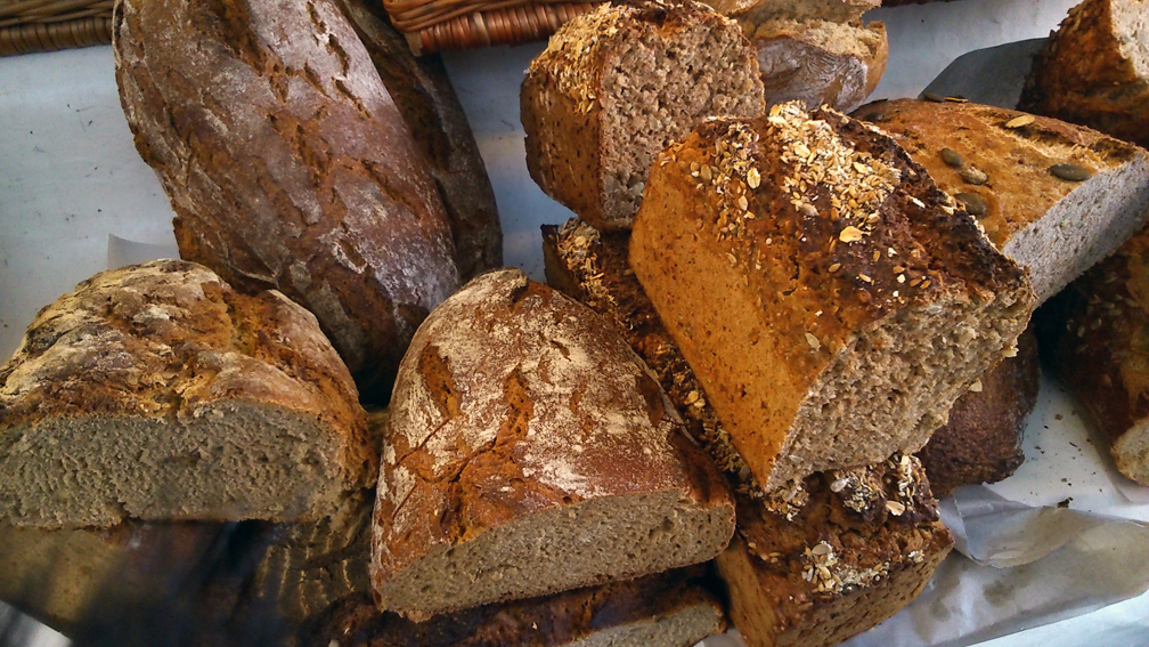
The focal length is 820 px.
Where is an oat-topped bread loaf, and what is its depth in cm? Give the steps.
Location: (820, 286)
Edge pixels: (665, 152), (951, 401)
Apparent span = sqrt((951 - 665)^2 + (401 - 152)^2) = 379 px
True span ≈ 15.0 cm
Depth = focal length * true span / apparent span = 820 * 15.0 / 379 = 32.5 cm
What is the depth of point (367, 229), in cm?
43.9
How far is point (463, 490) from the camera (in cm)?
34.6
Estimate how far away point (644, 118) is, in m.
0.406
